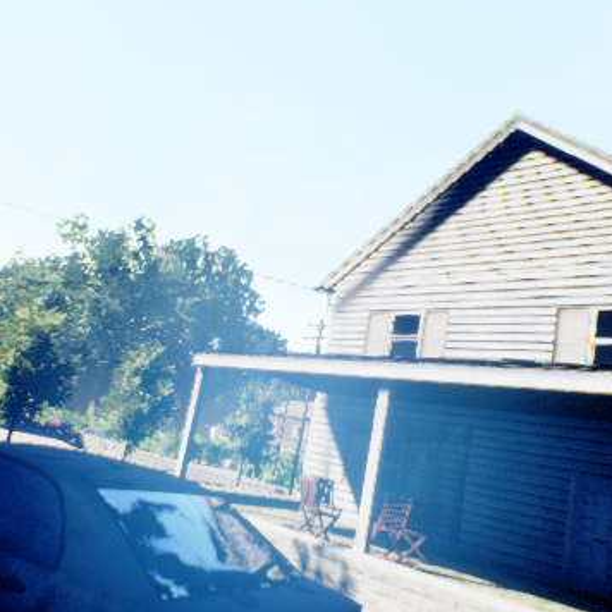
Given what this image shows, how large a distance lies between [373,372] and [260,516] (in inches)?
184

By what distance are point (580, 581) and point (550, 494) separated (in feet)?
5.74

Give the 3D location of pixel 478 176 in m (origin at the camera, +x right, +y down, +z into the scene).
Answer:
(4.68, -3.53, 16.11)

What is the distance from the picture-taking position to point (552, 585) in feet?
37.8

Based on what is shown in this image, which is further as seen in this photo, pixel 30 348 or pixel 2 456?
pixel 30 348

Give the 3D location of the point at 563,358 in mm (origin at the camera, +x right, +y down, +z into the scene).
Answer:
(5748, 1239, 13143)

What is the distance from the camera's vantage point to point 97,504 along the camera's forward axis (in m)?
2.80

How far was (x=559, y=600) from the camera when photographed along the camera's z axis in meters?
9.63

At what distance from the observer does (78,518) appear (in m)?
2.74

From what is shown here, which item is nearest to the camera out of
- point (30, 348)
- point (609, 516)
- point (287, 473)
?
point (609, 516)

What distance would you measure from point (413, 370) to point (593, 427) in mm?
5320

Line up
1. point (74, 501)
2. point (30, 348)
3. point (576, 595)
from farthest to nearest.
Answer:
point (30, 348) → point (576, 595) → point (74, 501)

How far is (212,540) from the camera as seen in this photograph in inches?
120

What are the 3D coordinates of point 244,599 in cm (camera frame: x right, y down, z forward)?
(-31, 148, 267)

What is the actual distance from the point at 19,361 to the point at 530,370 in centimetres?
2069

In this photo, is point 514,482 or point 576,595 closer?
point 576,595

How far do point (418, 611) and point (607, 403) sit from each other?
18.9ft

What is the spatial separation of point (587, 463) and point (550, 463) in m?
0.69

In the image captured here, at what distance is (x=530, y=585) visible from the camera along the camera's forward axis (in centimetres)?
1075

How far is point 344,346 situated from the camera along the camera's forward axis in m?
16.8

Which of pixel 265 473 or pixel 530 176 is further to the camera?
pixel 265 473

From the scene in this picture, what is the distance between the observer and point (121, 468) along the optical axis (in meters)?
3.42

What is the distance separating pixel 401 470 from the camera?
14.4 meters
